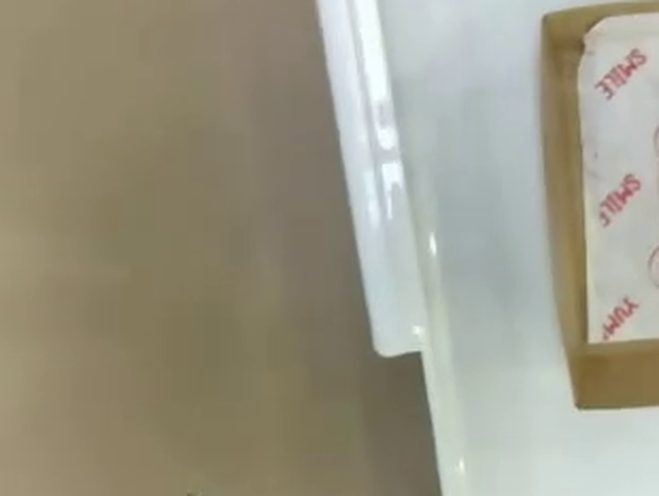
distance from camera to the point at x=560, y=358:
27.7 centimeters
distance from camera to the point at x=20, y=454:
33.1 centimeters
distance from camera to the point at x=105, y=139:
29.6 centimeters
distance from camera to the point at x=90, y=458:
32.6 centimeters
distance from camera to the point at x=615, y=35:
24.2 centimeters
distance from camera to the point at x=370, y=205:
25.6 centimeters
